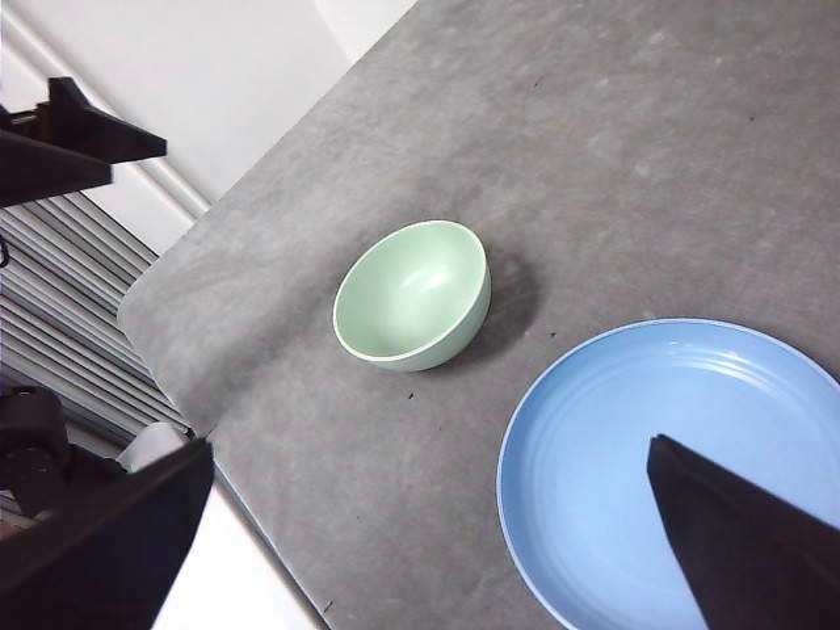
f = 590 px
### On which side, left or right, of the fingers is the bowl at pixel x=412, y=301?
Left

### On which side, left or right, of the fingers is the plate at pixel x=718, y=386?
Right

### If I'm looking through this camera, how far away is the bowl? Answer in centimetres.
53.4 cm

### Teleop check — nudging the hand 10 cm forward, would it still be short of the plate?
Yep

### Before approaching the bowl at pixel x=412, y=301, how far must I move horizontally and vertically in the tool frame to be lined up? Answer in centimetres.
1.6 cm to the left; 11.1 cm down

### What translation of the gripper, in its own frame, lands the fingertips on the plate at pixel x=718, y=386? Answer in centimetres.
17.7 cm to the right; 10.3 cm down; 22.1 cm forward

